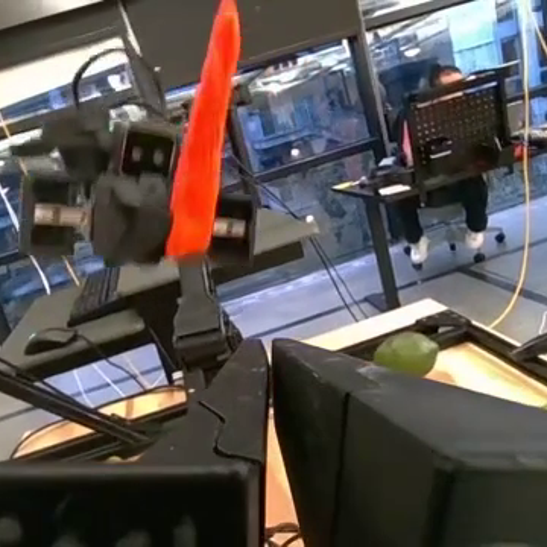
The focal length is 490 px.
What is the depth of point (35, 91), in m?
3.356
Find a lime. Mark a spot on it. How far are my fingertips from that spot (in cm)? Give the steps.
Where the fingertips would meet: at (269, 357), depth: about 10.9 cm
Lime: at (406, 354), depth: about 64.7 cm
Forward = object depth - fingertip depth = 64.7 - 10.9 = 53.8 cm
Right of the fingertips: about 23.3 cm
Down from the fingertips: about 8.9 cm
Straight-line distance = sqrt(forward^2 + right^2 + down^2) = sqrt(53.8^2 + 23.3^2 + 8.9^2) = 59.3 cm
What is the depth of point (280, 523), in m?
0.489
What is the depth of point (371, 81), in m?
3.583
